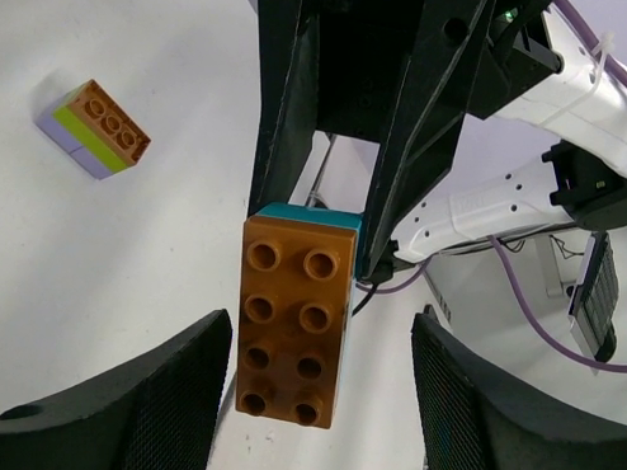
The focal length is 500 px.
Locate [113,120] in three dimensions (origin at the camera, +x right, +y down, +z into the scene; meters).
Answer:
(-0.158, -0.090, 0.404)

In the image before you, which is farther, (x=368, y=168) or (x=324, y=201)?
(x=368, y=168)

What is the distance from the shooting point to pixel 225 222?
0.569 metres

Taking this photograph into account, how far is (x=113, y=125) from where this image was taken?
40.6 cm

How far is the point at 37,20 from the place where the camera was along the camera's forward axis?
1.400 feet

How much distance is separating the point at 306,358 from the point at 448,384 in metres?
0.055

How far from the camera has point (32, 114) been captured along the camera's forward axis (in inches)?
15.81

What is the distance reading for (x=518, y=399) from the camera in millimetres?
82

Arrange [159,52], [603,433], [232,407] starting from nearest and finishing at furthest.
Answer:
1. [603,433]
2. [232,407]
3. [159,52]

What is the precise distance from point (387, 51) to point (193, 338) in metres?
0.128

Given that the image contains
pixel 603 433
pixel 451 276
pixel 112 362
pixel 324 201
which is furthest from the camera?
pixel 451 276

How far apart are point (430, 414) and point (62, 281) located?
1.150ft

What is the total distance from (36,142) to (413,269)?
791 mm

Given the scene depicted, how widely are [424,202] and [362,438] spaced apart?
1.241 ft

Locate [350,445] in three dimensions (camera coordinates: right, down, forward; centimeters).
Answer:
(5.3, 30.0, 69.1)

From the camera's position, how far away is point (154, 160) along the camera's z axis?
499mm

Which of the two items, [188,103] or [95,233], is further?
[188,103]

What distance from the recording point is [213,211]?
1.826 ft

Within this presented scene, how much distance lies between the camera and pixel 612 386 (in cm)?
131.8

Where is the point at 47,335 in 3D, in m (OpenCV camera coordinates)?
(-0.195, 0.074, 0.368)

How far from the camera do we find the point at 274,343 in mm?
144

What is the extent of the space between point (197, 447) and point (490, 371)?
2.77 inches

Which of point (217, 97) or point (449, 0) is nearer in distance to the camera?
point (449, 0)
